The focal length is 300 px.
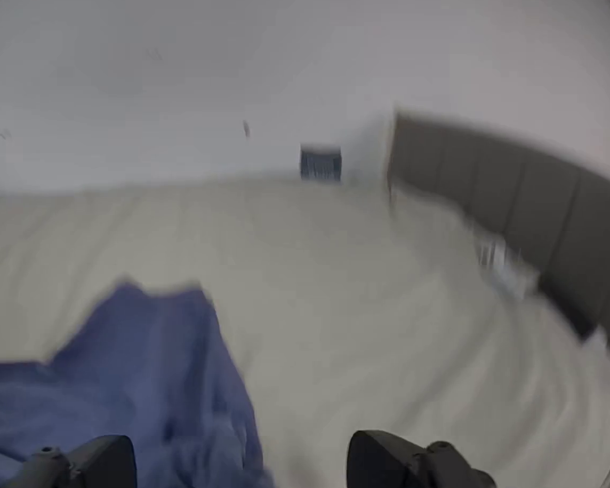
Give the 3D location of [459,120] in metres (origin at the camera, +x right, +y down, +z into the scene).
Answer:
(0.795, -0.644, 1.378)

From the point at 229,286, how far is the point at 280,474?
0.967 feet

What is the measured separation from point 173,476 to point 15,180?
1.347m

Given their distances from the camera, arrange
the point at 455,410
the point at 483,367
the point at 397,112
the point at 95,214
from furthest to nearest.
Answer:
the point at 397,112
the point at 95,214
the point at 483,367
the point at 455,410

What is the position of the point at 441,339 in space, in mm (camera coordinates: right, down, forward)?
(209, 132, 415)

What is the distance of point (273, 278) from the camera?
0.490m

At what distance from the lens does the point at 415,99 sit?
1281 mm

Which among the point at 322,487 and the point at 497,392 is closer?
the point at 322,487

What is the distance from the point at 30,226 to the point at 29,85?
71.7cm

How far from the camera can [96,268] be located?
0.424 meters

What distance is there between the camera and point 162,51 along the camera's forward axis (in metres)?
0.907

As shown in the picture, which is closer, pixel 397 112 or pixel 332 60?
pixel 332 60

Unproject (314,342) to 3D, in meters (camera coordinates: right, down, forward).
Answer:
(0.014, 0.121, 0.364)

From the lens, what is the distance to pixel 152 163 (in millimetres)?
1042

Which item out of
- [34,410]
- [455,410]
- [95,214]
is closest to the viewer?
[34,410]

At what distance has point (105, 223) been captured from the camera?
24.38 inches

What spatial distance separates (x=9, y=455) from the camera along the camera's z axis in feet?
0.401

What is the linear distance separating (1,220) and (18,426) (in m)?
0.813

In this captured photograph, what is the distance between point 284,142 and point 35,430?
118.8 centimetres

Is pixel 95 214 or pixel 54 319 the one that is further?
pixel 95 214

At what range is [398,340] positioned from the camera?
399mm

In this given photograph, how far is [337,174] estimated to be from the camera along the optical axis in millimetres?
1304

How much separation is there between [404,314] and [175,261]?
1.286ft
